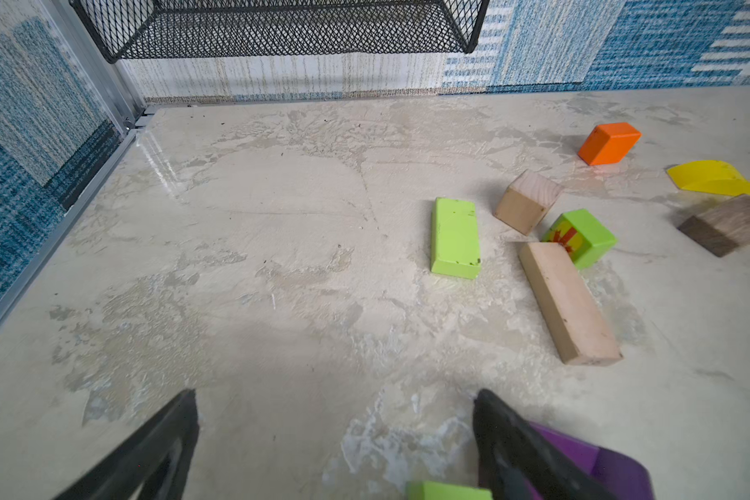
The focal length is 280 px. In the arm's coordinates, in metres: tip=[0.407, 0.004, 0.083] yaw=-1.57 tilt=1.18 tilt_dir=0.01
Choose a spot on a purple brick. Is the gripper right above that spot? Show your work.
Purple brick: pixel (599, 459)
Going straight down, the gripper lands at: (340, 434)
Gap right in the image: about 0.107 m
Gap up in the image: about -0.012 m
Image right, in the arm's axes = (cos(yaw), sin(yaw)) = (cos(-1.57), sin(-1.57)) = (0.001, -1.000)
Image up, in the arm's axes = (-sin(yaw), cos(yaw)) = (1.000, 0.001)
Move = gap right * image right + gap up * image up = 0.107 * (0.001, -1.000) + (-0.012) * (1.000, 0.001) = (-0.012, -0.107) m
New position = tip + move = (0.407, 0.004) + (-0.012, -0.107) = (0.395, -0.103) m
Distance to move = sqrt((-0.012)^2 + (-0.107)^2) = 0.108 m
Lined up (within 0.02 m)? 0.108 >= 0.02, so no
